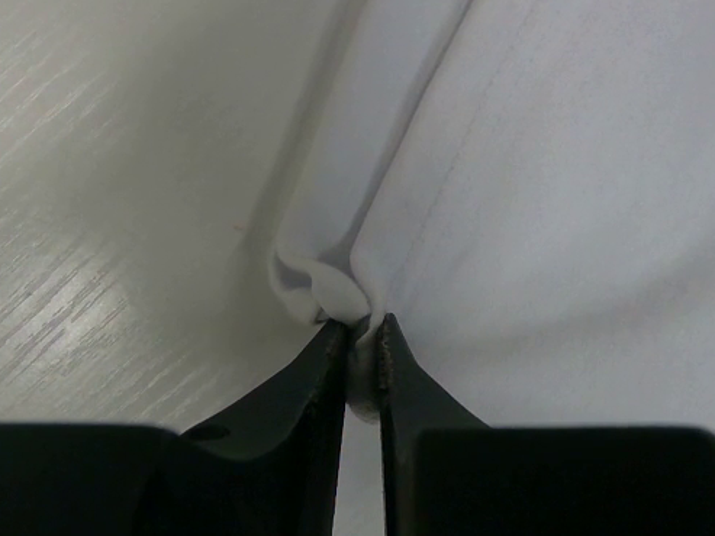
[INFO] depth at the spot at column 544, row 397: 17.8 centimeters
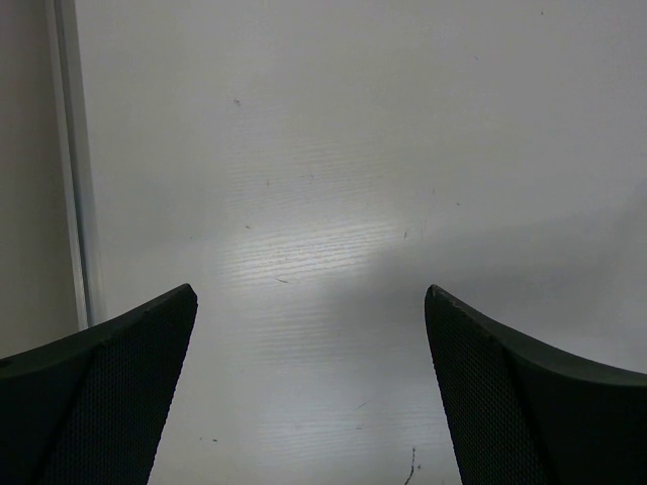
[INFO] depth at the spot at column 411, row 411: 33.5 centimeters
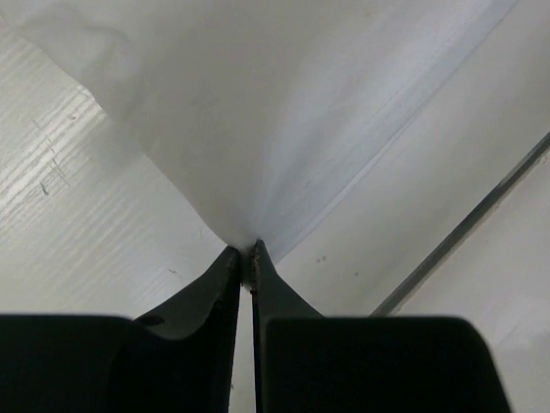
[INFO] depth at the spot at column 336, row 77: 28.4 centimeters
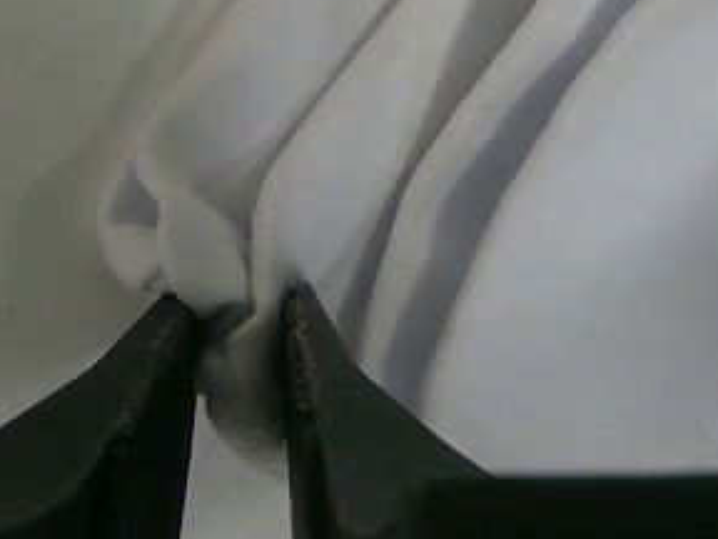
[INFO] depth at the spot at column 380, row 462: 8.2 centimeters
